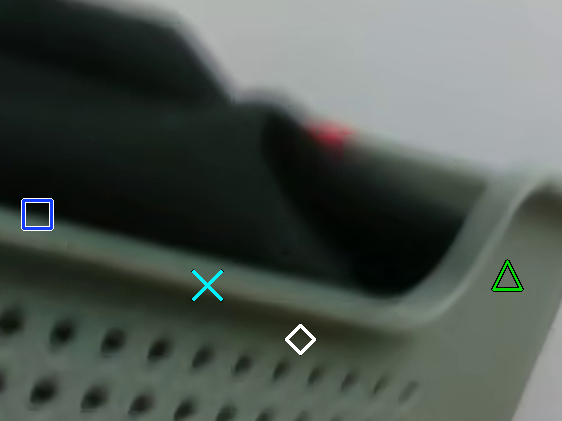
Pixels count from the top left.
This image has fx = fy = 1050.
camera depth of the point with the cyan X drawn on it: 7 inches
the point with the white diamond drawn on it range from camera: 8 inches
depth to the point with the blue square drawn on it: 7 inches
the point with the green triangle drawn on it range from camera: 10 inches
